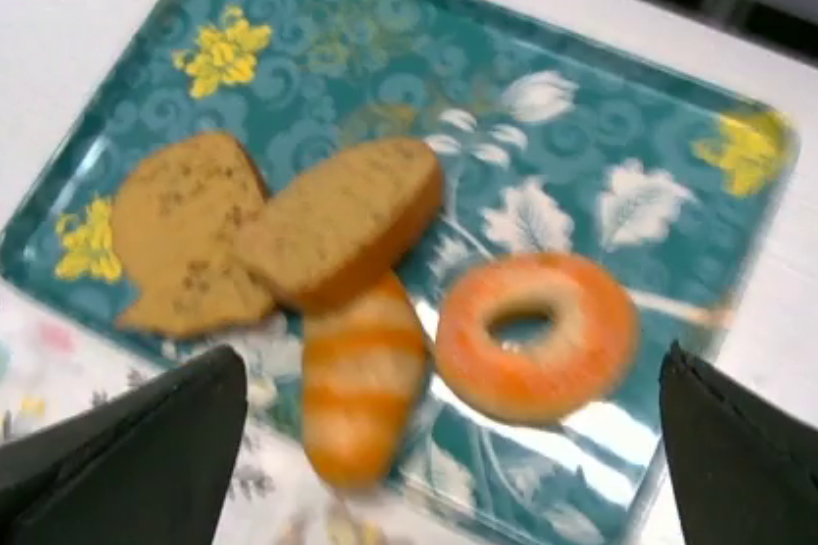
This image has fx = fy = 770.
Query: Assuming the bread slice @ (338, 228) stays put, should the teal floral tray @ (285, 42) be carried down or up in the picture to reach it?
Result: down
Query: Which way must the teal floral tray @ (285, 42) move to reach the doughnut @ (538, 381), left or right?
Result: right
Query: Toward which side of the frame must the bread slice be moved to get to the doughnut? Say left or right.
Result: right
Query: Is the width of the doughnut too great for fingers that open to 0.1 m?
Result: Nope.
